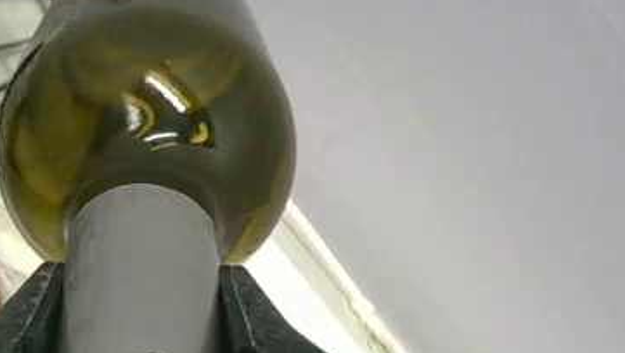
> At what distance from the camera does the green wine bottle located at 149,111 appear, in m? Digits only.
0.154
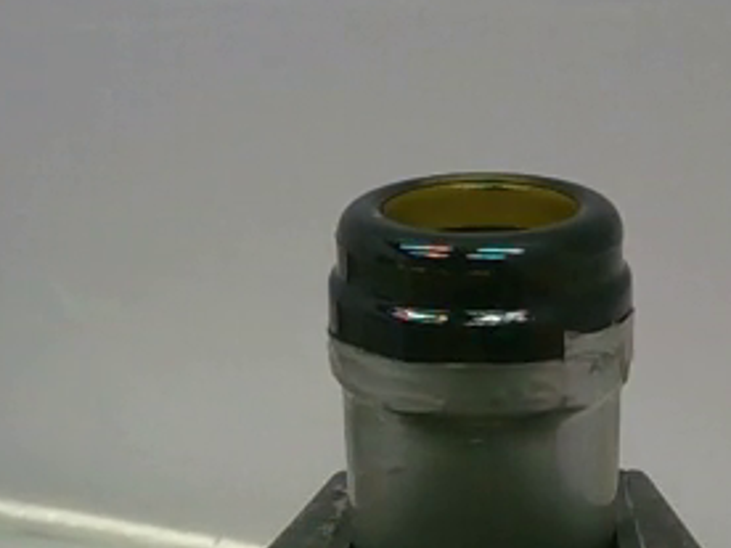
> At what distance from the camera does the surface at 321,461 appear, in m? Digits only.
0.424
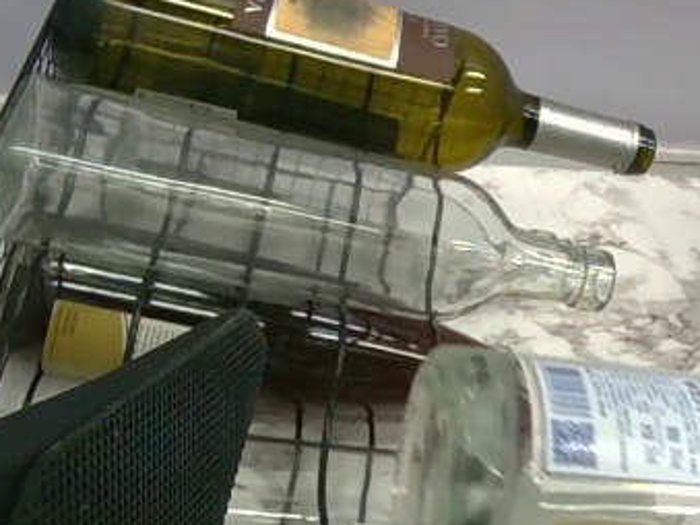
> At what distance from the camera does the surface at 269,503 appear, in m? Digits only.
0.457
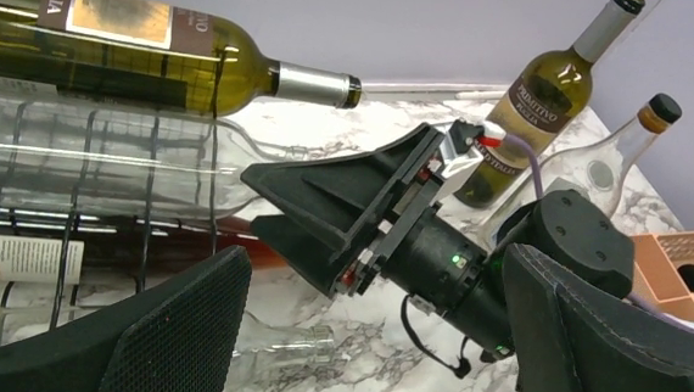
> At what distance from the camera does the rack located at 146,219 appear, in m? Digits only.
0.400
